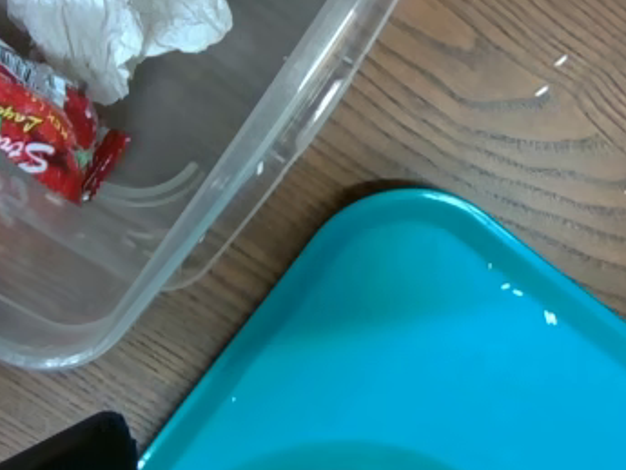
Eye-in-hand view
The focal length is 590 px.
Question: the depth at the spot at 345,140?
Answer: It's 24.1cm away.

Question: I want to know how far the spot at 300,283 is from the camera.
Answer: Approximately 24.6cm.

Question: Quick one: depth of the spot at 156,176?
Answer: Roughly 24.2cm.

